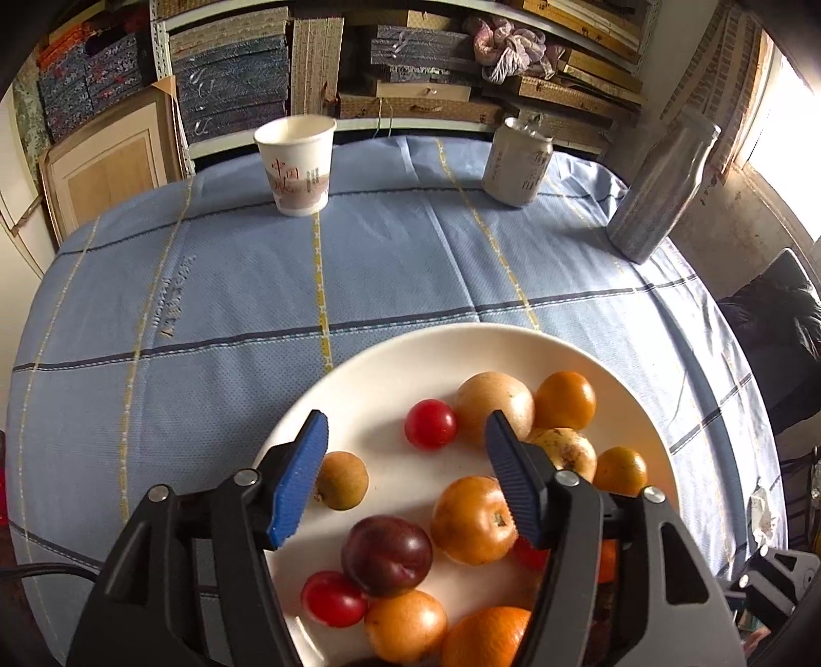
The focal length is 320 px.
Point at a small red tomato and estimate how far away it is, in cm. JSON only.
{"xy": [431, 420], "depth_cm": 15.3}
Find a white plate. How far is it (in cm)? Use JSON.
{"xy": [366, 397], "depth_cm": 16.2}
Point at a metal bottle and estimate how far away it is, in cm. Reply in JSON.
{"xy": [642, 207], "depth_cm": 25.9}
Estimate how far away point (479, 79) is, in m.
0.844
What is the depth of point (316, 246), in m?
0.251
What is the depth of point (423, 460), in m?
0.162
